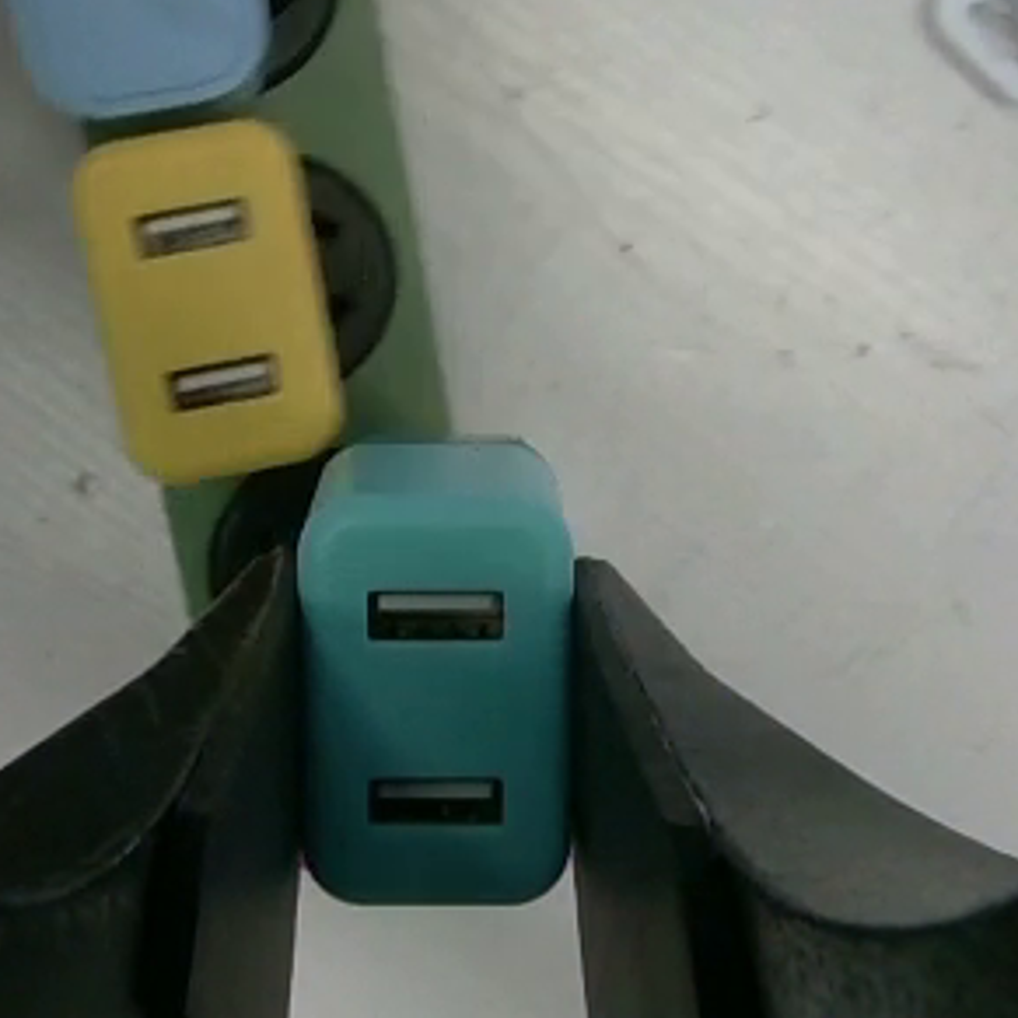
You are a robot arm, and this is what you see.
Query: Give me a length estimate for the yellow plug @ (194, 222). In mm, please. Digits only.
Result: 38
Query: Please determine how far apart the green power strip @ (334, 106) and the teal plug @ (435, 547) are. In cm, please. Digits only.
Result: 9.1
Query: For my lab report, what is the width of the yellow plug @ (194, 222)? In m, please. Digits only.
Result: 0.025
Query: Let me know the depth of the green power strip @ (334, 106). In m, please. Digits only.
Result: 0.196
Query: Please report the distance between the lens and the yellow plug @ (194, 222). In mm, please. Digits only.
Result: 154
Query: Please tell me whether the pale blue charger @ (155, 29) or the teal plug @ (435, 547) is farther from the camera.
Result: pale blue charger
